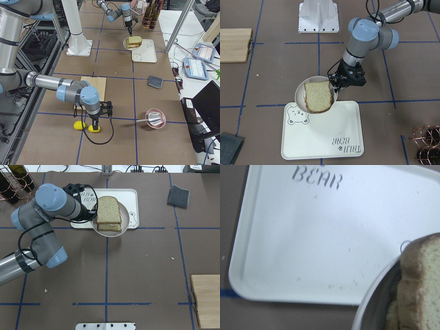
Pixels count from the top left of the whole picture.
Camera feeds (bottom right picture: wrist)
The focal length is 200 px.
Work out how much farther the tray seen at (x=347, y=236) lies from the camera than the bread seen at (x=436, y=296) does. Give it in centimetres.

20.4 centimeters

What's the distance to pixel (x=426, y=224) from the camera position (centimetres)?

35.7 centimeters

Check whether pixel (x=376, y=173) lies at a greater depth than pixel (x=239, y=293). Reply YES or NO.

YES

Of pixel (x=414, y=306) and pixel (x=291, y=299), which one is farther from the camera?

Pixel (x=291, y=299)

Estimate the distance between the camera and pixel (x=227, y=257). Give it in centimetres.

24.8 centimeters

Work out how far pixel (x=256, y=207) is from the camera's viewpoint. Give it in centimetres.

27.5 centimeters

Please give distance of the tray seen at (x=347, y=236) from the bread seen at (x=436, y=296). Give it in centimetres.

21.0 centimeters

